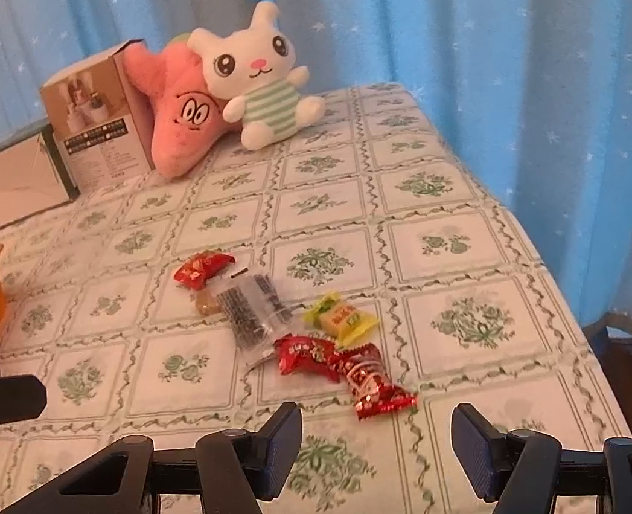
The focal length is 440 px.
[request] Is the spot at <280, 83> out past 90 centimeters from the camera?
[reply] no
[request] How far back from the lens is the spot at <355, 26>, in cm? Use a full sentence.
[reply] The spot at <355, 26> has a depth from the camera of 67.7 centimeters.
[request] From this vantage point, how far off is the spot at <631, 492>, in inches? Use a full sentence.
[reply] The estimated depth of the spot at <631, 492> from the camera is 2.1 inches.
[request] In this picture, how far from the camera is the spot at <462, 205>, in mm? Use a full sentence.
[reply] The estimated depth of the spot at <462, 205> from the camera is 387 millimeters.
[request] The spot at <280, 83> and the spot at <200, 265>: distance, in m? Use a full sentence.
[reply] The actual distance between the spot at <280, 83> and the spot at <200, 265> is close to 0.288 meters.
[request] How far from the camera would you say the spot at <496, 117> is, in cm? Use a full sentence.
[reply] The spot at <496, 117> sits 76.5 centimeters from the camera.
